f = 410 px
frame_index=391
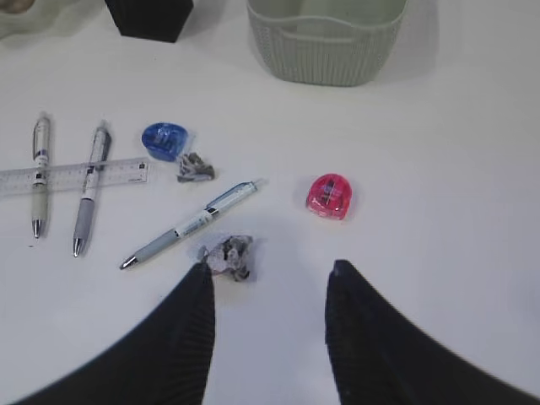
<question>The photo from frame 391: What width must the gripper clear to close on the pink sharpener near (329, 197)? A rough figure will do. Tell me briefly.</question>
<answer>The pink sharpener near (329, 197): about 4 cm.</answer>
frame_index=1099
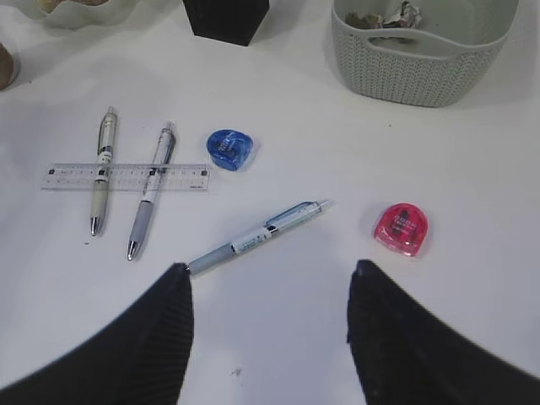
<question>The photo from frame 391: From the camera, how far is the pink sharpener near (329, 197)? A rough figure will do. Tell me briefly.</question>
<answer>Depth: 37 cm.</answer>
